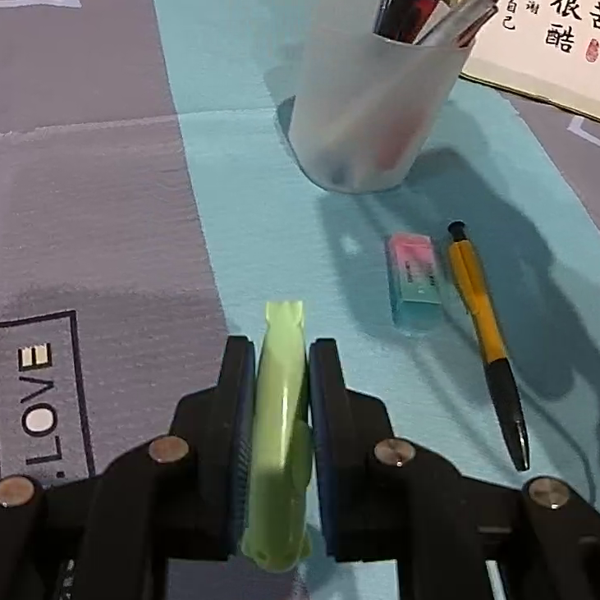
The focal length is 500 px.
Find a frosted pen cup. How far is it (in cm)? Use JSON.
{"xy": [368, 99], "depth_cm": 21.6}
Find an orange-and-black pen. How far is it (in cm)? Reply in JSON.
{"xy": [469, 277], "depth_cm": 23.7}
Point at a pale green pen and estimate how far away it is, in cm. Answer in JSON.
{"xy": [273, 540], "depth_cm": 9.2}
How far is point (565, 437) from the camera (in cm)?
19.4
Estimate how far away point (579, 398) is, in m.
0.209
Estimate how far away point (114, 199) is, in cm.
23.2
